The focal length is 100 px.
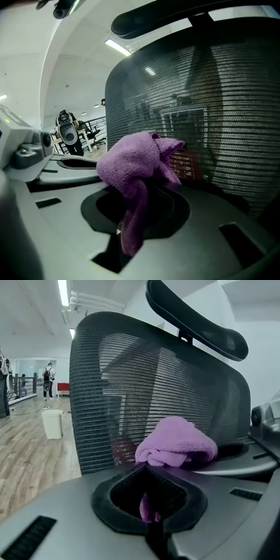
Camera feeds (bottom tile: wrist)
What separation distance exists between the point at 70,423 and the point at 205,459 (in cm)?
249.0

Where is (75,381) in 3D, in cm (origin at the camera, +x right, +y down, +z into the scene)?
(-9.3, -5.4, 11.6)

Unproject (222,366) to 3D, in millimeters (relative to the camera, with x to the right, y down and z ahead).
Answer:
(263, -171, 217)

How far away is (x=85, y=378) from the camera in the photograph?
118 mm

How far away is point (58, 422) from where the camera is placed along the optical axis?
1295 mm

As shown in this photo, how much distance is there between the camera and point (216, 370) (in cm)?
21.0

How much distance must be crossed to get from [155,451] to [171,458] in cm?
2.0

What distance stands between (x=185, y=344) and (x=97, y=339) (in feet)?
0.619

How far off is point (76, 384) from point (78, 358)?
42mm

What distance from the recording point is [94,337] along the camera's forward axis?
0.116 metres

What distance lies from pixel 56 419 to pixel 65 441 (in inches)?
15.65

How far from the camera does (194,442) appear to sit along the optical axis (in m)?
0.096

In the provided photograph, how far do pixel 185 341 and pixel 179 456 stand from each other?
248mm

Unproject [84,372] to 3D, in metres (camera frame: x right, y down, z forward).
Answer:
(-0.081, -0.068, 0.118)

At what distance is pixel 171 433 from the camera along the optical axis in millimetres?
105

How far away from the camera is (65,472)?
2.738 feet

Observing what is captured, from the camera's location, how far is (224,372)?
8.73 inches

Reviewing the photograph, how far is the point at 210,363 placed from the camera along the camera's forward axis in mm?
200
